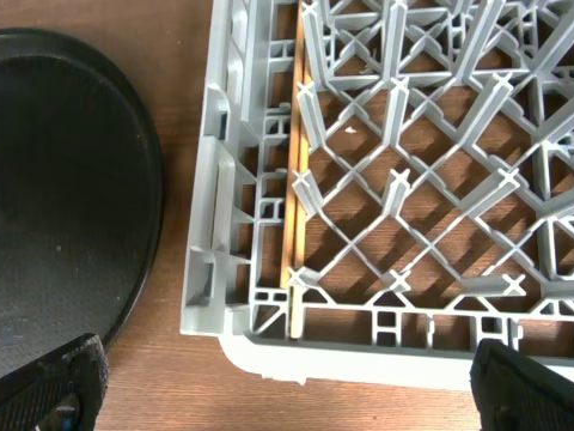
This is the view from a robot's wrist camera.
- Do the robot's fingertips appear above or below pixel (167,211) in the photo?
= below
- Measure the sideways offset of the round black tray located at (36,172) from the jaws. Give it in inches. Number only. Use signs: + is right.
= -9.2
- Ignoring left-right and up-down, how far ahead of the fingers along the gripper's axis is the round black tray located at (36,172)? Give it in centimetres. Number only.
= 26.8
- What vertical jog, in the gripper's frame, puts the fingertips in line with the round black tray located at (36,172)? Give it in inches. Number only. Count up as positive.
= -1.7
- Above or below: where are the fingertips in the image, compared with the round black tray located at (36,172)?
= below
